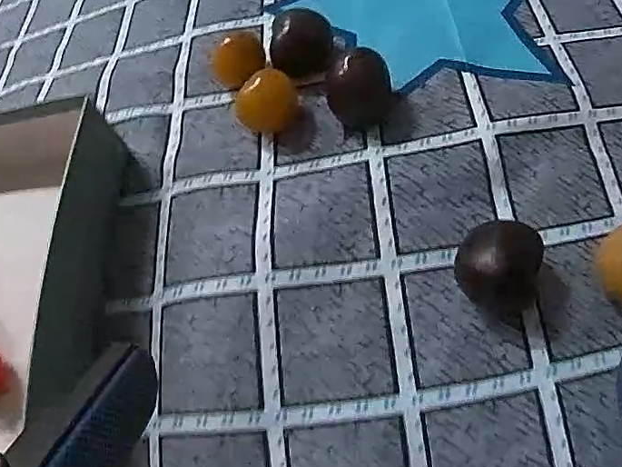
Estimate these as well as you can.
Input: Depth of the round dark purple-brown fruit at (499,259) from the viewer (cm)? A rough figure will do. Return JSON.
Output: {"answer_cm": 15}
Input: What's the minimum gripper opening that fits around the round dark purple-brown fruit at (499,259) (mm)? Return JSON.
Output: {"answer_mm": 24}
